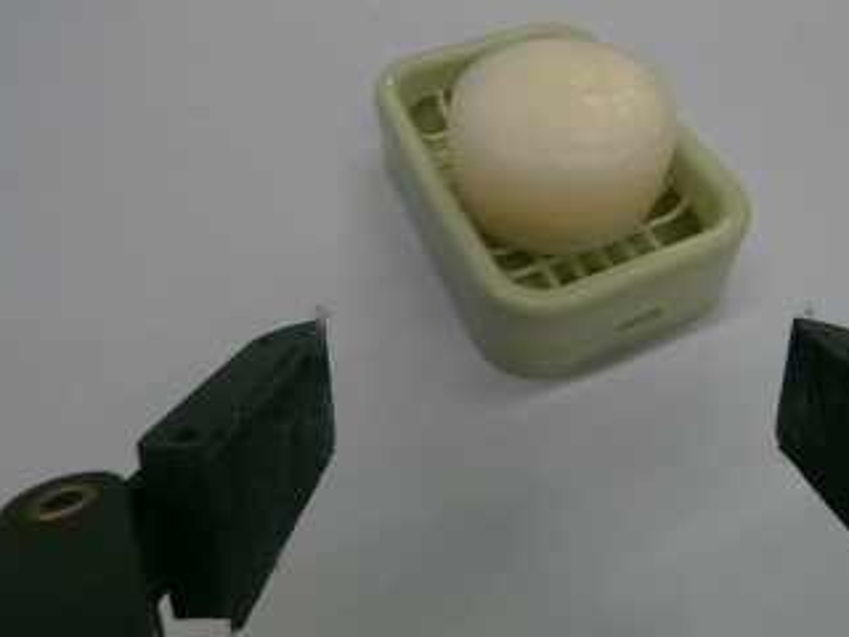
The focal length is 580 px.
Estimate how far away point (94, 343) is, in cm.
17.9
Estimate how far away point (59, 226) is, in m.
0.208
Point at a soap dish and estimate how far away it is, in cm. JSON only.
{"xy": [553, 311], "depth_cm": 14.7}
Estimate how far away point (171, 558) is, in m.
0.067
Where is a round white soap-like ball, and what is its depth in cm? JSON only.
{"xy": [561, 126], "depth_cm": 15.3}
